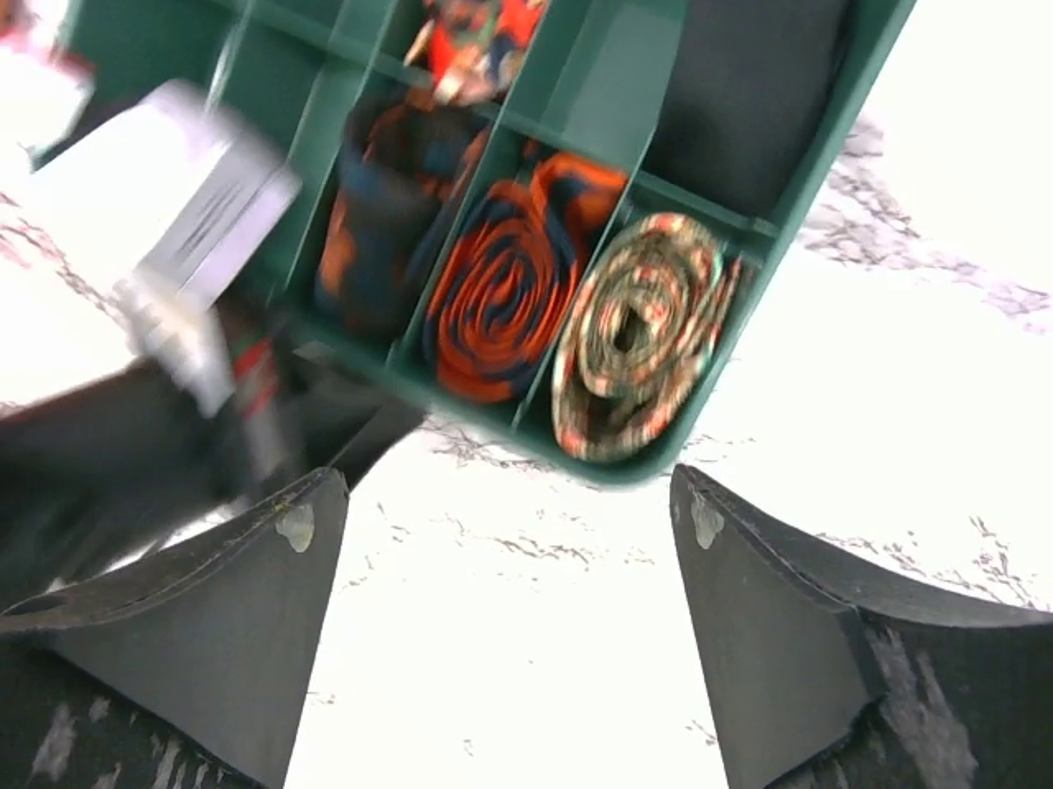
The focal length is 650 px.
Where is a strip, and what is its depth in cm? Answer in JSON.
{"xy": [637, 344], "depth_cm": 26.2}
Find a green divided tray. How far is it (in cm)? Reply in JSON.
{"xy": [301, 58], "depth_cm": 32.7}
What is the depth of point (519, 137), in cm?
28.4
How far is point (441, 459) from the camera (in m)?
0.356
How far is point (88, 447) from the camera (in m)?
0.177
